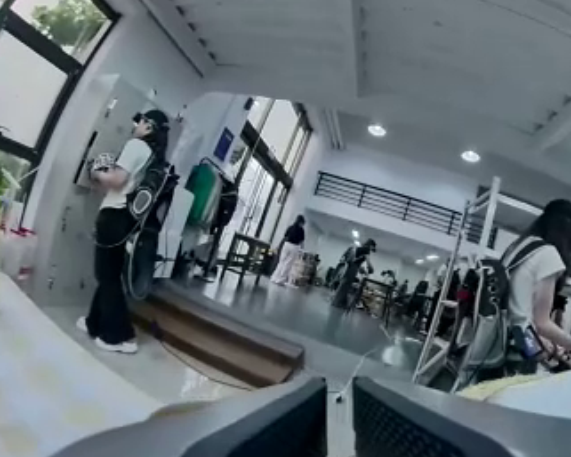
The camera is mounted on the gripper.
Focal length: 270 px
How far away does the spot at pixel (164,47) sit from the point where this was shot? (Unit: meters) Round it.
Answer: 2.5 metres.
How far is the spot at pixel (308,96) from the spot at pixel (427,66)? (Unit: meters) Round it.
Answer: 1.3 metres or so.
How do the spot at pixel (516,41) and the spot at pixel (308,96) compare, which is closer to the camera?
Answer: The spot at pixel (516,41).
Is the spot at pixel (178,100) or the spot at pixel (427,66) the nearer one?
Answer: It looks like the spot at pixel (427,66) is nearer.
Let me know the depth of the spot at pixel (152,56). (Unit: meters) Round it.
Answer: Its depth is about 2.5 metres.
Let me know the depth of the spot at pixel (413,64). (Unit: meters) Round it.
Answer: 2.0 metres.
